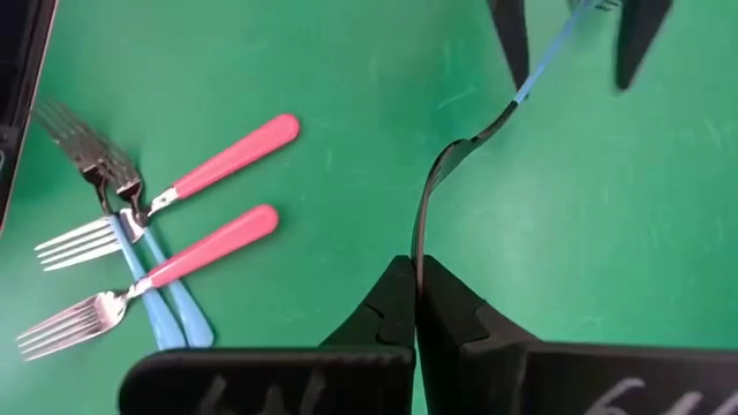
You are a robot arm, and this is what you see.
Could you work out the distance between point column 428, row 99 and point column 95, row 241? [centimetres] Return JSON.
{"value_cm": 26.1}
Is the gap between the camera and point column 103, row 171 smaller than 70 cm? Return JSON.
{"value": true}
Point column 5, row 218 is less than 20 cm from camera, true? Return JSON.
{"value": false}
